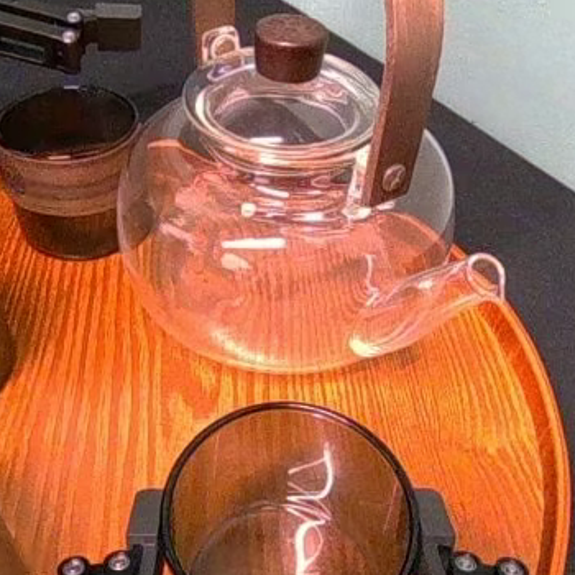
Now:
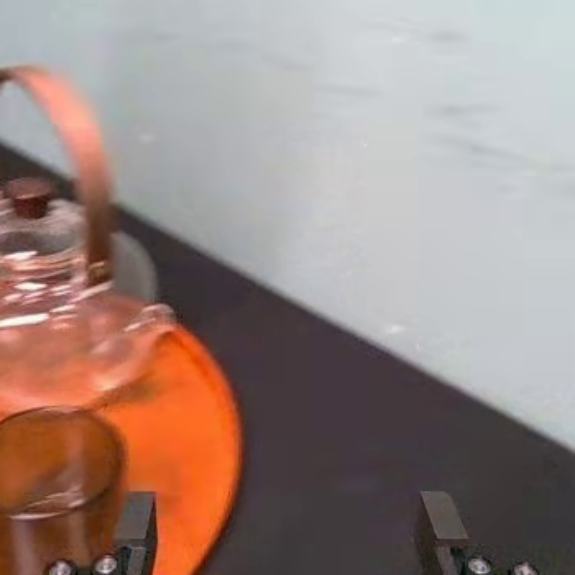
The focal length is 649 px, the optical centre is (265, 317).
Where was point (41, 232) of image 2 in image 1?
[301, 105]
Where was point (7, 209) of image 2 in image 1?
[253, 63]
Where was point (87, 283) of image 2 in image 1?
[368, 198]
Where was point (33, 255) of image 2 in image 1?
[285, 143]
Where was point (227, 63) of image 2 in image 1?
out of view
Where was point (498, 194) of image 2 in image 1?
out of view
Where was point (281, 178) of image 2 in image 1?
out of view
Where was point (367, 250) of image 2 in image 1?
out of view
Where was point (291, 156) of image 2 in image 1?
out of view
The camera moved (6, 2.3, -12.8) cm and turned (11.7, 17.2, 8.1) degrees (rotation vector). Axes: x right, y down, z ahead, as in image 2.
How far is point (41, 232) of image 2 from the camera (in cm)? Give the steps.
Match in image 1: (301, 105)
Lens distortion: small
Without the rotation = (301, 105) rotated by (-11.7, -17.2, -8.1) degrees = (85, 251)
Shift in x = 85 - 41 = 44 px
Pixels from centre = 85 - 265 = -180 px
Depth = (focal length * move right - pixels from centre * move ahead) / shift = (649 * 6 - (-180) * (-12.8)) / 44 = (3894 - 2304) / 44 = 1590 / 44 = 36.1 cm
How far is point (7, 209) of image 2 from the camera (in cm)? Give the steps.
Match in image 1: (253, 63)
Lens distortion: small
Without the rotation = (253, 63) rotated by (-11.7, -17.2, -8.1) degrees = (30, 215)
Shift in x = 30 - 7 = 23 px
Pixels from centre = 30 - 265 = -235 px
Depth = (focal length * move right - pixels from centre * move ahead) / shift = (649 * 6 - (-235) * (-12.8)) / 23 = (3894 - 3008) / 23 = 886 / 23 = 38.5 cm
